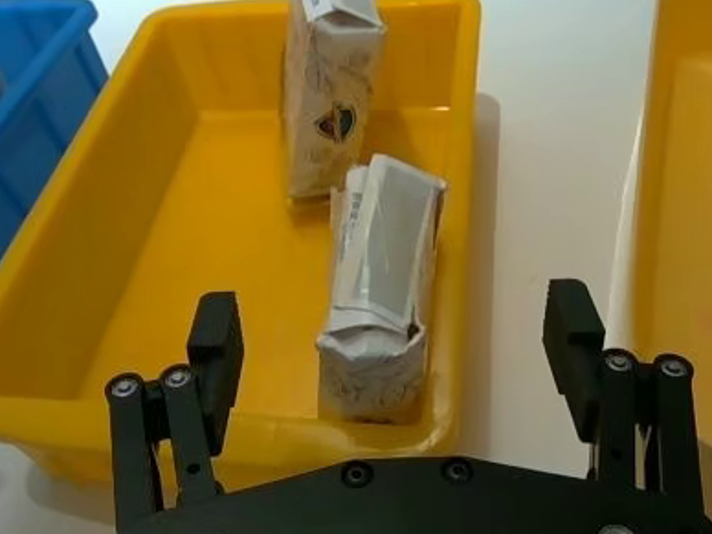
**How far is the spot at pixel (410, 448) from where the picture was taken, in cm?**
~20.5 centimeters

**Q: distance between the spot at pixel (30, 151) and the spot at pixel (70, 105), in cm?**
~4.1 centimeters

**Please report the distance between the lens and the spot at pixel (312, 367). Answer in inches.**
~12.4 inches

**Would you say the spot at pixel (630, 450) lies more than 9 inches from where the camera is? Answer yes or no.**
no

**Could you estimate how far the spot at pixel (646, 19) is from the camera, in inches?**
~16.8 inches

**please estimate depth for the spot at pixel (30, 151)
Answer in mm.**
~372 millimeters

